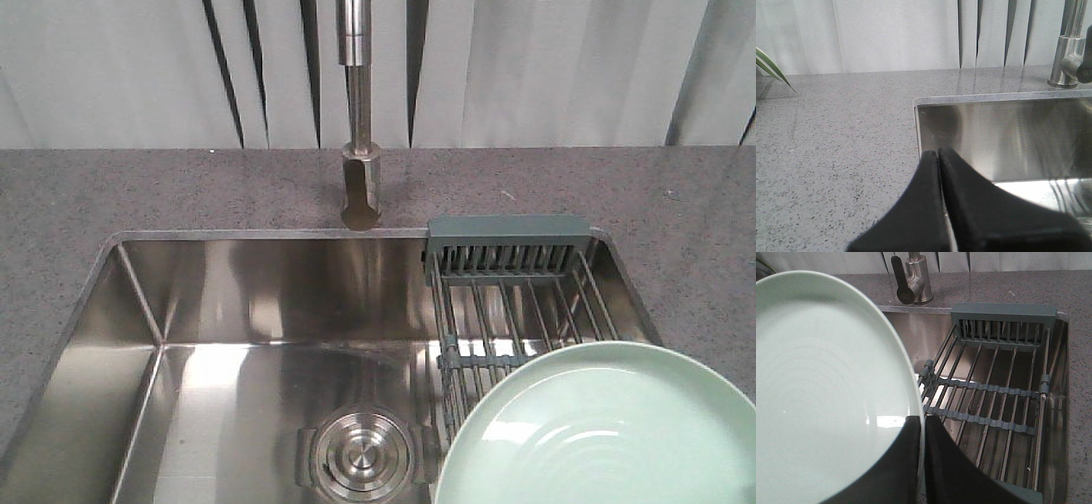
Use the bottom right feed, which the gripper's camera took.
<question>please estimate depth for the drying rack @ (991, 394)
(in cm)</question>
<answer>approximately 45.0 centimetres</answer>
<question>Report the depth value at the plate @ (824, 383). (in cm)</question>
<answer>approximately 15.5 centimetres</answer>
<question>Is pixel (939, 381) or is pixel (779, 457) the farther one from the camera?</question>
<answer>pixel (939, 381)</answer>
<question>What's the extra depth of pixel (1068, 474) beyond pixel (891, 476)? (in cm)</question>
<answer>approximately 18.6 centimetres</answer>
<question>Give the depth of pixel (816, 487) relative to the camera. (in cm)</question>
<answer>approximately 14.1 centimetres</answer>
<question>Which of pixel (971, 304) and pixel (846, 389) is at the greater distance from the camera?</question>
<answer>pixel (971, 304)</answer>
